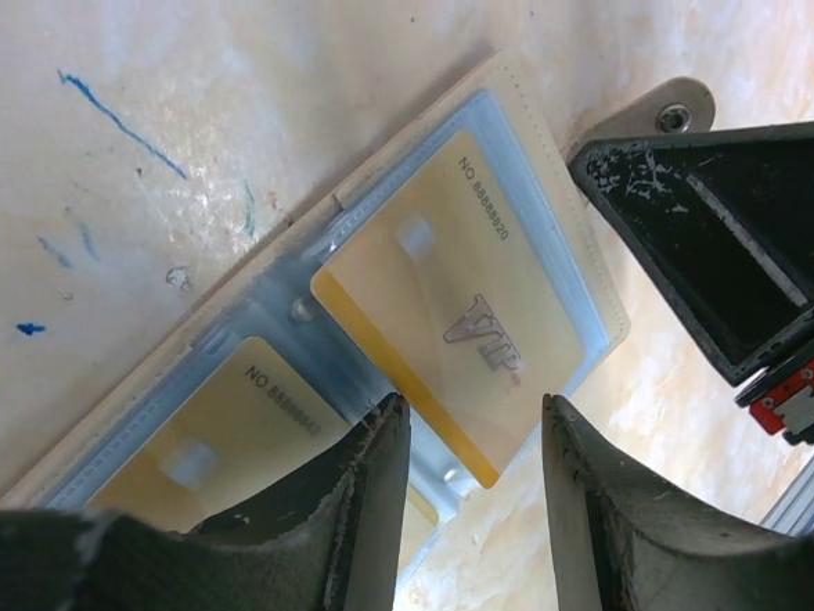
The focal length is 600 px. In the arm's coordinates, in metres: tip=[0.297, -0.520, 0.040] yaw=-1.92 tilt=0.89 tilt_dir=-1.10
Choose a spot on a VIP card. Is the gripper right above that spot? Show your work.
VIP card: pixel (446, 298)
Where the gripper would land: (449, 398)
Offset right in the image ≈ 0.000 m
Offset up in the image ≈ 0.027 m
Image right, in the arm's axes = (cos(yaw), sin(yaw)) = (cos(-1.92), sin(-1.92)) = (-0.342, -0.940)
Image up, in the arm's axes = (-sin(yaw), cos(yaw)) = (0.940, -0.342)
Move = offset right · image right + offset up · image up = 0.000 · (-0.342, -0.940) + 0.027 · (0.940, -0.342) = (0.025, -0.009) m
Target = tip + move = (0.297, -0.520) + (0.025, -0.009) = (0.322, -0.529) m
Length of the move = √(0.025² + (-0.009)²) = 0.027 m
Lined up (within 0.02 m)? 0.027 ≥ 0.02, so no
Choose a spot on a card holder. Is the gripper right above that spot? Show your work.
Card holder: pixel (280, 298)
Where the gripper would land: (449, 398)
Offset right in the image ≈ -0.039 m
Offset up in the image ≈ 0.029 m
Image right, in the arm's axes = (cos(yaw), sin(yaw)) = (cos(-1.92), sin(-1.92)) = (-0.342, -0.940)
Image up, in the arm's axes = (-sin(yaw), cos(yaw)) = (0.940, -0.342)
Move = offset right · image right + offset up · image up = -0.039 · (-0.342, -0.940) + 0.029 · (0.940, -0.342) = (0.041, 0.027) m
Target = tip + move = (0.297, -0.520) + (0.041, 0.027) = (0.338, -0.493) m
Length of the move = √(0.041² + 0.027²) = 0.049 m
Lined up (within 0.02 m)? 0.049 ≥ 0.02, so no
